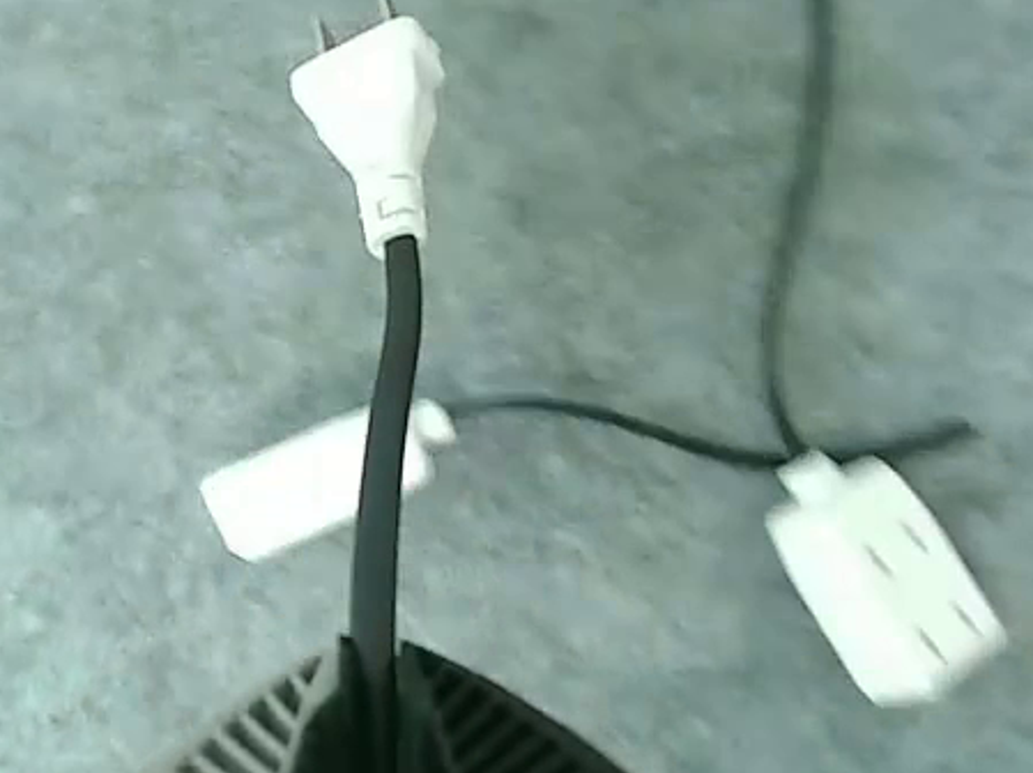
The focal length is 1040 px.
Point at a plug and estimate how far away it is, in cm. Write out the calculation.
Pixel: (875, 569)
Endpoints: (813, 612), (941, 530)
Span in pixels = √((941 - 813)² + (612 - 530)²) = 152 px
Physical span ≈ 3.4 cm
Distance from the camera = focal length × physical span / span in pixels = 1040 × 3.4 / 152 = 23.3 cm
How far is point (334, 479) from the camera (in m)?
0.237
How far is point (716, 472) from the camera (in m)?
0.256
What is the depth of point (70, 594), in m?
0.273
